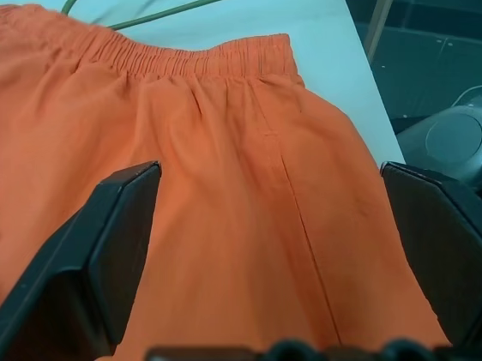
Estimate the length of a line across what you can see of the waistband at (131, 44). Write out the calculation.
Real size ≈ 19.1 cm
Opposite edges: (22, 32), (295, 64)
Size in pixels = √((295 - 22)² + (64 - 32)²) = 275 px
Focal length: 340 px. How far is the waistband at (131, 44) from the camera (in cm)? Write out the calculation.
Distance from the camera = focal length · real size / size in pixels = 340 · 19.1 / 275 = 23.6 cm
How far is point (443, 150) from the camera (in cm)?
35.9
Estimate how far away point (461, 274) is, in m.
0.07
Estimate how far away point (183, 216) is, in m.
0.17
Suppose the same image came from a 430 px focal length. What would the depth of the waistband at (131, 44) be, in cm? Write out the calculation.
Distance from the camera = focal length · real size / size in pixels = 430 · 19.1 / 275 = 29.9 cm
